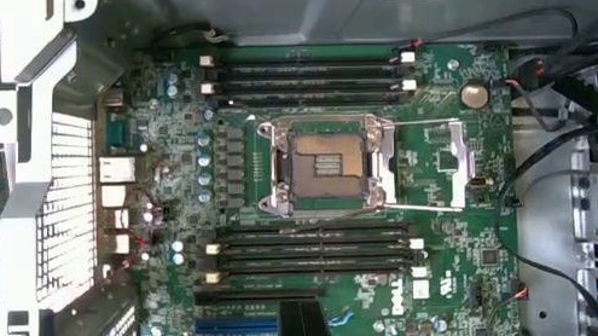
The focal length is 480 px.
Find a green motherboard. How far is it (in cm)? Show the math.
Position in the image: (332, 174)
Endpoints: (129, 212), (492, 212)
Apparent size = 492 - 129 = 363 px
Actual size ~ 27.4 cm
Depth = focal length * actual size / apparent size = 480 * 27.4 / 363 = 36.2 cm
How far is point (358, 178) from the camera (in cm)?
35.7
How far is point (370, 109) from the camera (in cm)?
36.2
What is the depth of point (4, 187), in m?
0.35
